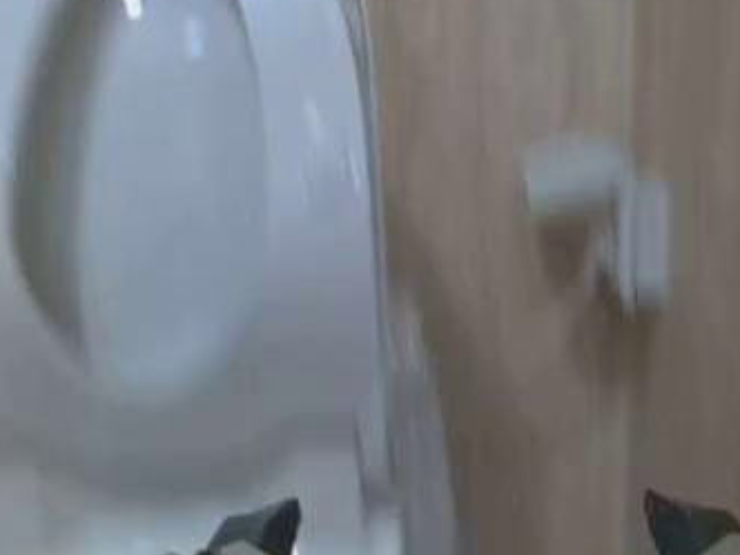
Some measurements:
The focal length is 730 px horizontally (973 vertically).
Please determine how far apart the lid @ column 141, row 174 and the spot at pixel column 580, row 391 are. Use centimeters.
57.2 centimetres

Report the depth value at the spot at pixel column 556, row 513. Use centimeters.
93.4 centimetres

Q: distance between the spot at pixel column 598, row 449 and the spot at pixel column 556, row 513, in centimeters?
8.6 centimetres

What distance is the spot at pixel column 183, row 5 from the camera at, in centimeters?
63.4 centimetres

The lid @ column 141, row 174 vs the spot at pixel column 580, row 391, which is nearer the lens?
the lid @ column 141, row 174

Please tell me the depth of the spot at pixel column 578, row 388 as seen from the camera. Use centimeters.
91.9 centimetres

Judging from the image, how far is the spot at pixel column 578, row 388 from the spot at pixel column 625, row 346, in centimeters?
7.3 centimetres

